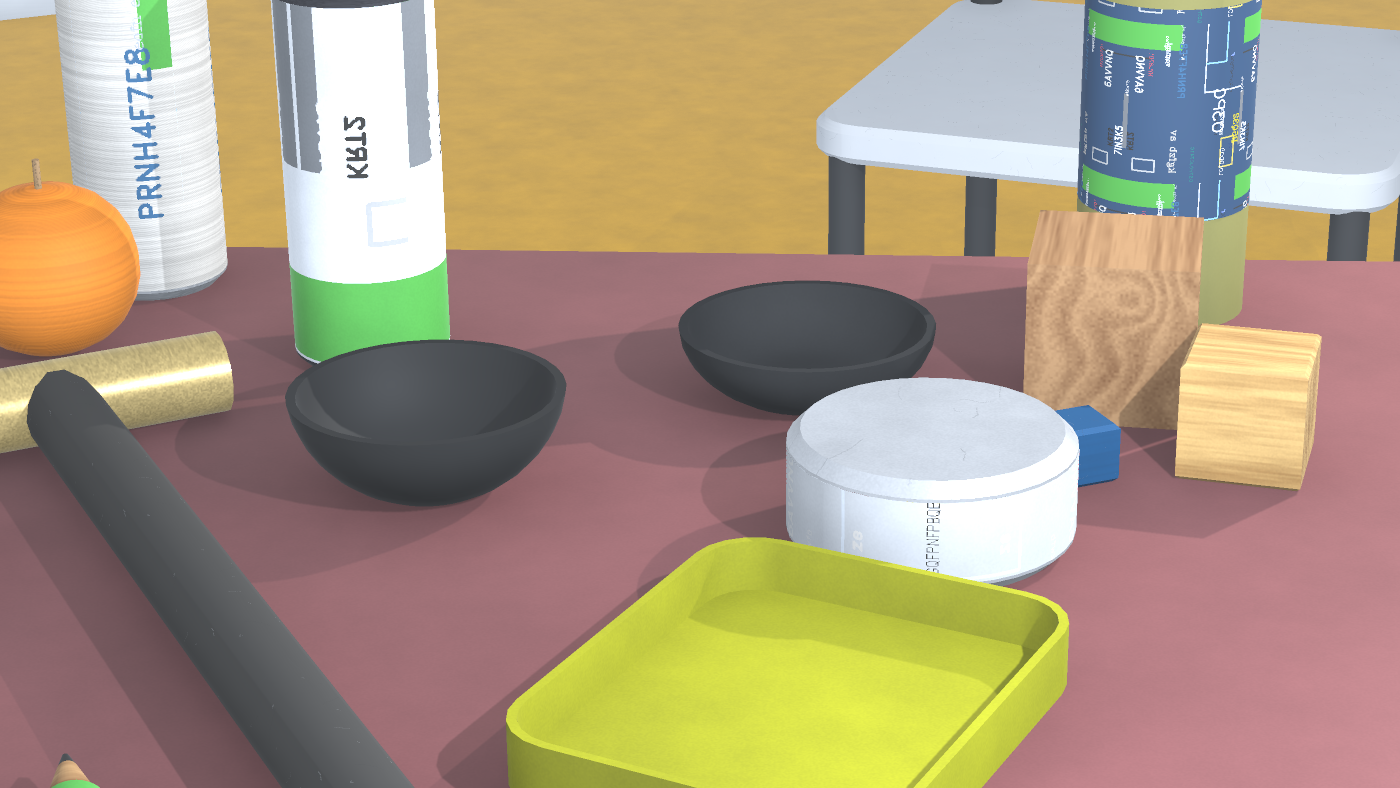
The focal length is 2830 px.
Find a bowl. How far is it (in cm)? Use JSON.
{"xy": [803, 341], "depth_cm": 96.4}
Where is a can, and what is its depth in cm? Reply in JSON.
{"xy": [935, 478], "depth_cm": 78.9}
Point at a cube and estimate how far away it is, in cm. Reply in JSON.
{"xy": [1112, 313], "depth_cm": 89.7}
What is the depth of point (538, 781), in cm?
69.0
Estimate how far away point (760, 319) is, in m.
0.96
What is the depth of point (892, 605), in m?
0.78
